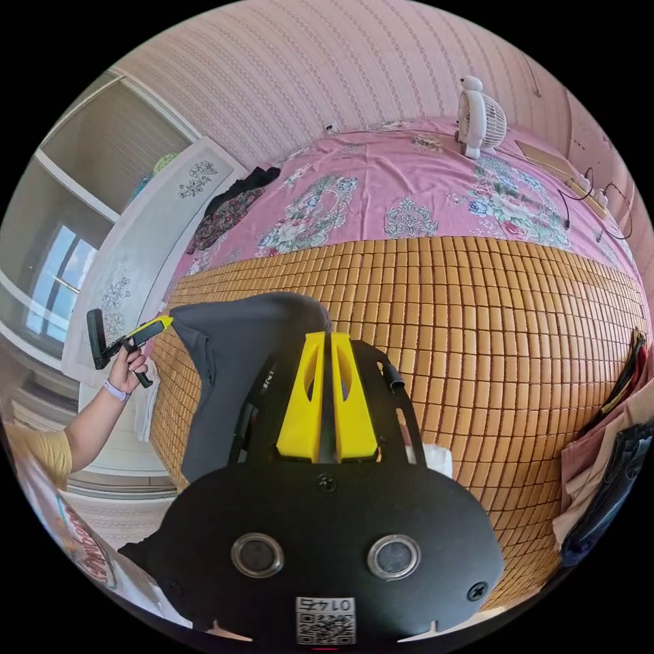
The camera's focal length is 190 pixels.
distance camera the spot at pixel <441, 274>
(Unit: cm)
28.3
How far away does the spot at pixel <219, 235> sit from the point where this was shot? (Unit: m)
0.779
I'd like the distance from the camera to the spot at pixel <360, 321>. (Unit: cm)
32.0
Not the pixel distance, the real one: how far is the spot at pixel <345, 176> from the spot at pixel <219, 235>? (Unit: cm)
65.3
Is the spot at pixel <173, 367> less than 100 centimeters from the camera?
yes
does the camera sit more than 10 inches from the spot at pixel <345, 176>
yes
